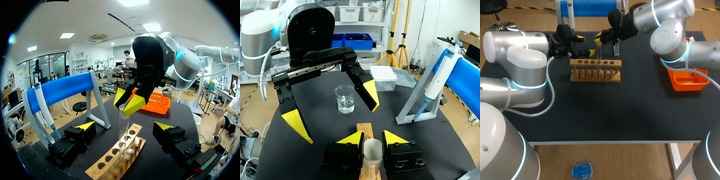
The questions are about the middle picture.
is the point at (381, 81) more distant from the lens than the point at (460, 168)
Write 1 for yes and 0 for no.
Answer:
1
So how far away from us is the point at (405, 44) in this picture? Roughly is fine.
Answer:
225 cm
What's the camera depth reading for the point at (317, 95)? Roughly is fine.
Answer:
50 cm
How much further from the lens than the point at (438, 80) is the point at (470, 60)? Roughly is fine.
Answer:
98 cm
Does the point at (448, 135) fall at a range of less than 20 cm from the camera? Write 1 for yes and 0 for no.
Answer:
0
